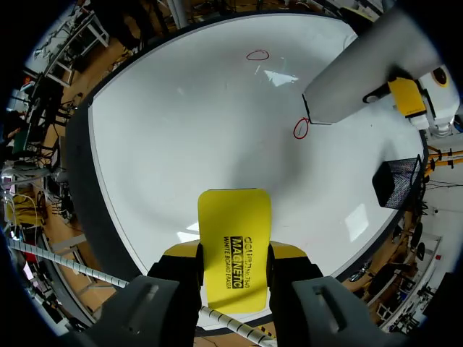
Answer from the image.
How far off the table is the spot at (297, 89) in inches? 0.0 in
